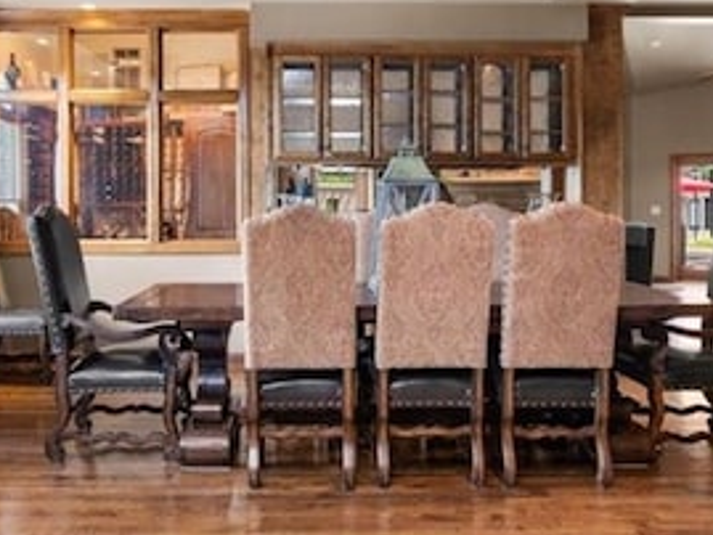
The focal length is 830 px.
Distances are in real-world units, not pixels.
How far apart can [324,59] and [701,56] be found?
6138 mm

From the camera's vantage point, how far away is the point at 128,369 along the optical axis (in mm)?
3738

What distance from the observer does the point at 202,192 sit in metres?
6.38

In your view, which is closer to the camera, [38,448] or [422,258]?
[422,258]

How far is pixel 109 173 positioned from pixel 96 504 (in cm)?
355

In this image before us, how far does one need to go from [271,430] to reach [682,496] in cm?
171

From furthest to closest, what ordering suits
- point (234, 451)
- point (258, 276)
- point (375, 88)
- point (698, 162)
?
1. point (698, 162)
2. point (375, 88)
3. point (234, 451)
4. point (258, 276)

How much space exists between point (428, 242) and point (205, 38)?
3729 millimetres

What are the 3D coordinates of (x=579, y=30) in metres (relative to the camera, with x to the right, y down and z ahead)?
(1.68, -1.82, 6.32)

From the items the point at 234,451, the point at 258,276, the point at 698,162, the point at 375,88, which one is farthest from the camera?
the point at 698,162

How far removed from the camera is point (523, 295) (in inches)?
136

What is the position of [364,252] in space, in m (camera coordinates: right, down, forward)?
(0.04, -0.10, 4.86)

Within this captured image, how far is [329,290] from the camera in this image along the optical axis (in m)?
3.36

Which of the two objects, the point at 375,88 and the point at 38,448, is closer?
the point at 38,448

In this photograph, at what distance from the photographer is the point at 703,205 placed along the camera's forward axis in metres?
12.9

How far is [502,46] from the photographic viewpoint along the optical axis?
626 cm

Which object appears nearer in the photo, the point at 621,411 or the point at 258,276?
the point at 258,276

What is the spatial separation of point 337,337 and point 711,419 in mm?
2256

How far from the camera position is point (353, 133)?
244 inches

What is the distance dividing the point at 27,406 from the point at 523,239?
3.19 metres

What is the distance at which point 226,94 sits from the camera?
6244mm

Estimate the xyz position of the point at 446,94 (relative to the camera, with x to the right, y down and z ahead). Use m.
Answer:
(0.67, -1.33, 6.26)

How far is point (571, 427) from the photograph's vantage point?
3876mm
